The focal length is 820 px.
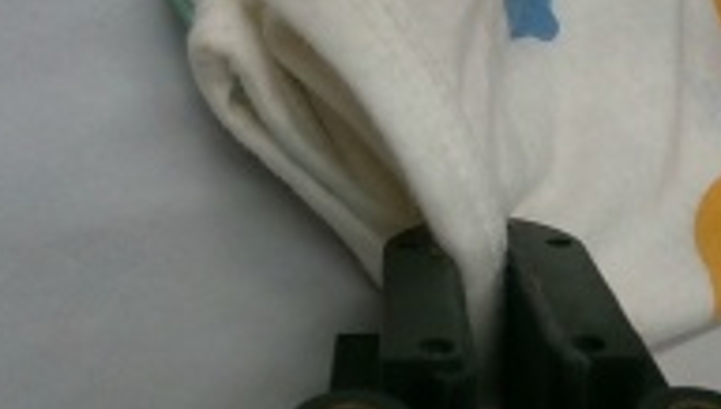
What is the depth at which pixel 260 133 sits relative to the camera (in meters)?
0.095

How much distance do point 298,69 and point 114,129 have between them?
0.104 ft

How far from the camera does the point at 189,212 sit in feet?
0.357

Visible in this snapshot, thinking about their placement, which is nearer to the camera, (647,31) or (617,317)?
(617,317)

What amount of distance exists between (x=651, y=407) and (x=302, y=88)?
0.050 m

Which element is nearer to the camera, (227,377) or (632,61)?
(227,377)

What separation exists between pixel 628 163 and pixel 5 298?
86 millimetres

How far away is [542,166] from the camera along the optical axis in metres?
0.110

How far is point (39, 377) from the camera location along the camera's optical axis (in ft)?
0.314

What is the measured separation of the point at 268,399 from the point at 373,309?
0.061 ft

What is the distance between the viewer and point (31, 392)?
0.095 meters

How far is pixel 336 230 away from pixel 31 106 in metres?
0.041

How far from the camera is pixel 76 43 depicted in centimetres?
10.8

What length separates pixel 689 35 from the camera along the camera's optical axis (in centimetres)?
14.7

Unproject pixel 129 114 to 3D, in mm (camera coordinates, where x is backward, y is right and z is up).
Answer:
(-109, -30, 12)

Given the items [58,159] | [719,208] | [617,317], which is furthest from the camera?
[719,208]

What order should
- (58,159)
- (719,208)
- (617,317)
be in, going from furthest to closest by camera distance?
(719,208), (58,159), (617,317)

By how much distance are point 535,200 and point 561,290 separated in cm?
2.7

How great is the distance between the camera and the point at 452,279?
0.084 meters

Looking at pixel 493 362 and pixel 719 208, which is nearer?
pixel 493 362

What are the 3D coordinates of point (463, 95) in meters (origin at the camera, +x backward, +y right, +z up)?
(-0.094, 0.012, 0.012)

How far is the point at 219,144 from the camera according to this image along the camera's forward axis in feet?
0.364

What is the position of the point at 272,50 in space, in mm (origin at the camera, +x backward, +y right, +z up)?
(-90, -9, 17)
